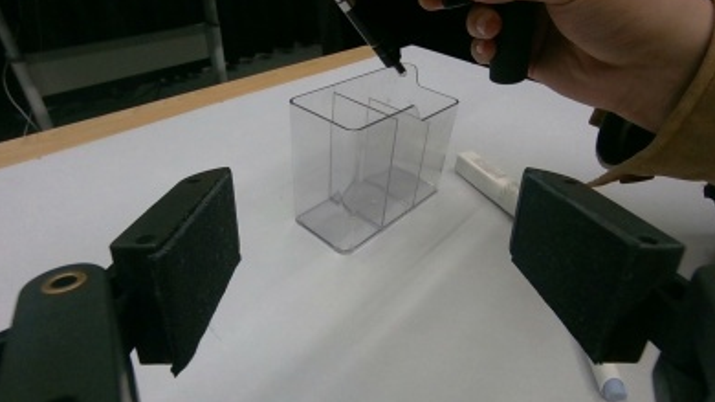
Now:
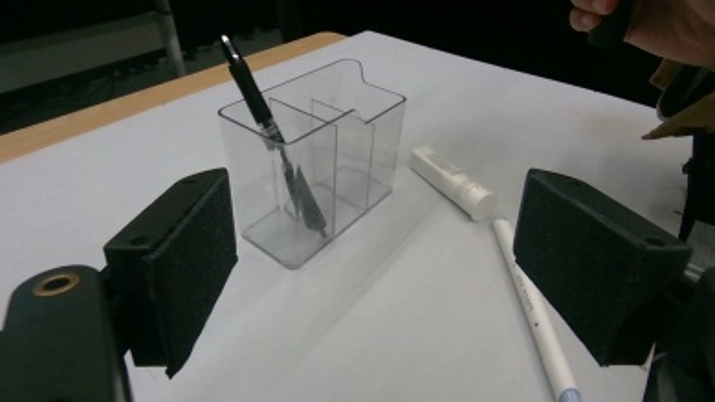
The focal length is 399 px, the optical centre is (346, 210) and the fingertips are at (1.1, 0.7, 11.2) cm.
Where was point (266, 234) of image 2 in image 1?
[320, 220]
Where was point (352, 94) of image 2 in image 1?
[407, 95]
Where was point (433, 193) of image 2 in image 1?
[477, 195]
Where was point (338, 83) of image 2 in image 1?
[393, 85]
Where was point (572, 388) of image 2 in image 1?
[616, 378]
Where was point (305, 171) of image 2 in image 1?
[364, 160]
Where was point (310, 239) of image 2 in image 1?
[361, 227]
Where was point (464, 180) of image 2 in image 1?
[509, 183]
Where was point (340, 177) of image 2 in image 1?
[392, 172]
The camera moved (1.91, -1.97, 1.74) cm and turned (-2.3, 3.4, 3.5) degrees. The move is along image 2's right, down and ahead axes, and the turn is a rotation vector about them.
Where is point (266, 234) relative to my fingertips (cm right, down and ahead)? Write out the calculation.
In image 1: (320, 220)
Lens distortion: small
With the camera's turn undone = (320, 220) rotated by (2.3, -3.4, -3.5) degrees = (296, 206)
Disparity in x = 296 - 266 = 30 px
Pixels from centre = 296 - 346 = -50 px
Depth = (focal length * move right - pixels from centre * move ahead) / disparity = (399 * 1.91 - (-50) * 1.74) / 30 = (762.09 - (-87)) / 30 = 849.09 / 30 = 28.3 cm
Right of the camera = (x - centre x) * depth / focal length = (266 - 346) * 28.3 / 399 = -5.7 cm
Down from the camera = (y - centre y) * depth / focal length = (234 - 210) * 28.3 / 399 = 1.7 cm
Offset = (right, down, depth) - fingertips = (-5.7, 1.7, 28.3) - (1.1, 0.7, 11.2) = (-6.8, 1.0, 17.1) cm
Between the fingers? no
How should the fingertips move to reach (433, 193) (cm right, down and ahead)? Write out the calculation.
In image 1: (477, 195)
Lens distortion: small
With the camera's turn undone = (477, 195) rotated by (2.3, -3.4, -3.5) degrees = (450, 172)
Disparity in y = 172 - 193 = -21 px
Pixels from centre = 172 - 210 = -38 px
Depth = (focal length * move down - pixels from centre * move ahead) / disparity = (399 * (-1.97) - (-38) * 1.74) / (-21) = (-786.03 - (-66.12)) / (-21) = -719.91 / (-21) = 34.3 cm
Right of the camera = (x - centre x) * depth / focal length = (433 - 346) * 34.3 / 399 = 7.5 cm
Down from the camera = (y - centre y) * depth / focal length = (193 - 210) * 34.3 / 399 = -1.5 cm
Offset = (right, down, depth) - fingertips = (7.5, -1.5, 34.3) - (1.1, 0.7, 11.2) = (6.4, -2.2, 23.1) cm
Between the fingers? no
